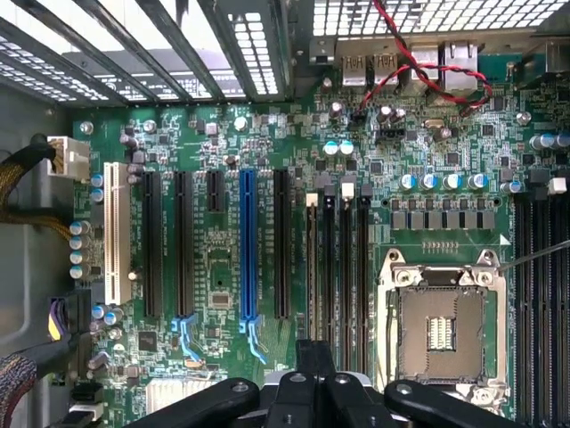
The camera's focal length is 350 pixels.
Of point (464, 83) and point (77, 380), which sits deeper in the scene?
Point (77, 380).
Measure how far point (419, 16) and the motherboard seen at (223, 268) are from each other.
0.172 m.
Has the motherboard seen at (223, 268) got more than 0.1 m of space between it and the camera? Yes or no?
Yes.
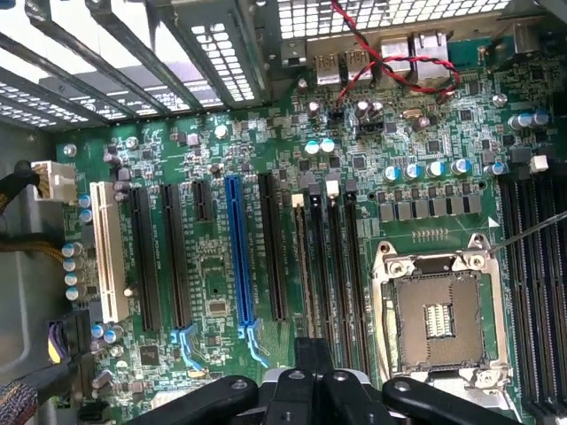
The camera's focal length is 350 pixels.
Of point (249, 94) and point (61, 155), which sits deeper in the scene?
Point (61, 155).
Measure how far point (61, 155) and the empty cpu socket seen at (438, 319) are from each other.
0.262 m.
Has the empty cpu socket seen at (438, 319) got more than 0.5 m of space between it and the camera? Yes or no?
No.
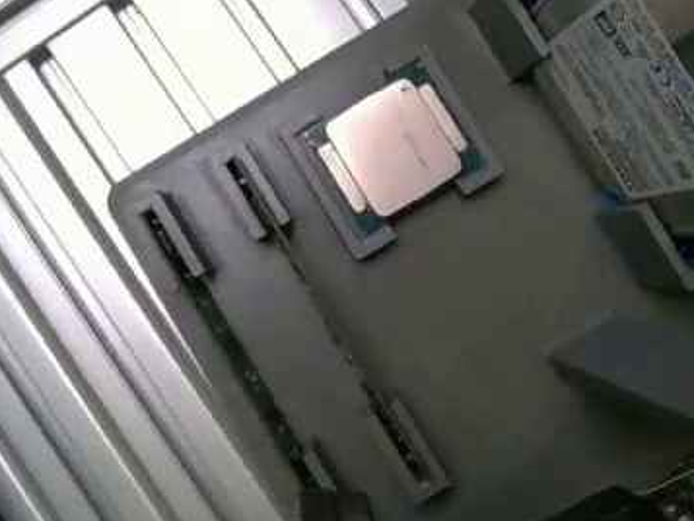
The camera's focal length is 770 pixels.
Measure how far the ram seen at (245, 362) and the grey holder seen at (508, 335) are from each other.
0.101 m.
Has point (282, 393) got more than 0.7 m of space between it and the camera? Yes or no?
No.
